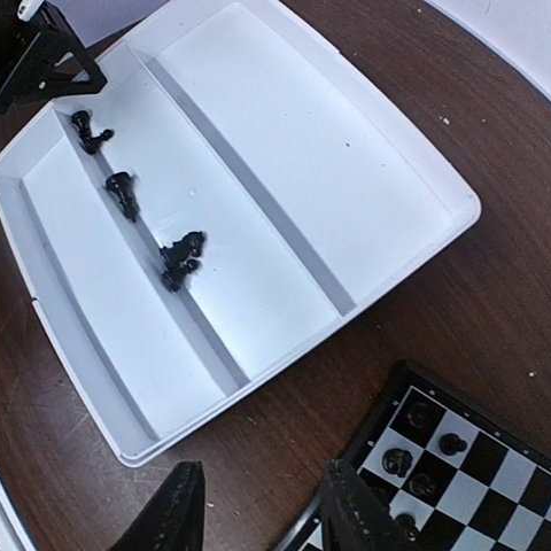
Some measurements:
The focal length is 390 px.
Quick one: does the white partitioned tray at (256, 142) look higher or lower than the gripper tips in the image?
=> Higher.
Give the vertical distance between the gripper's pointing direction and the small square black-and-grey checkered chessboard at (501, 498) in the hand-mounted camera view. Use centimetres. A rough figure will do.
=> Down: 15 centimetres.
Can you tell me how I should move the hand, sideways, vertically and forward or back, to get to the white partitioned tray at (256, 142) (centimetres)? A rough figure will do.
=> Left: 0 centimetres, up: 6 centimetres and forward: 22 centimetres.
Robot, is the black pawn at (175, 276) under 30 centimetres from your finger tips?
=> Yes.
